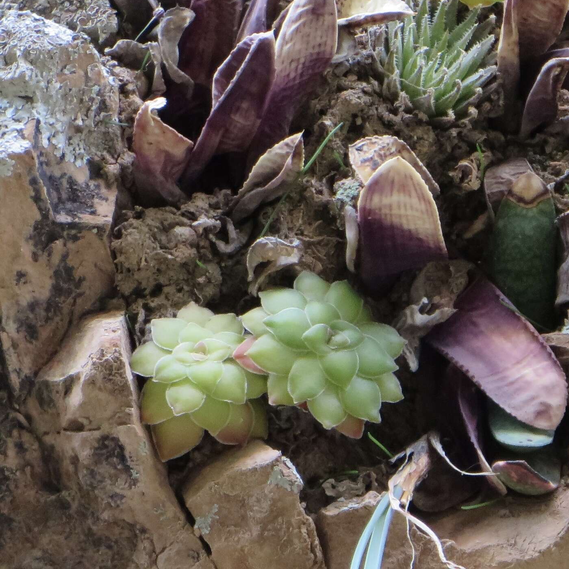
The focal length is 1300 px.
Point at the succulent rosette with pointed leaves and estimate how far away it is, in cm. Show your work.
Location: (322, 352)
Endpoints: (261, 302), (397, 401)
Apparent span = sqrt((397 - 261)^2 + (401 - 302)^2) = 168 px
Actual span ≈ 5.7 cm
Distance from the camera = focal length * actual span / apparent span = 1300 * 5.7 / 168 = 44.1 cm
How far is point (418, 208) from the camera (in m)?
0.451
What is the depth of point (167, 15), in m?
0.497
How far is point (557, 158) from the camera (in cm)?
51.7
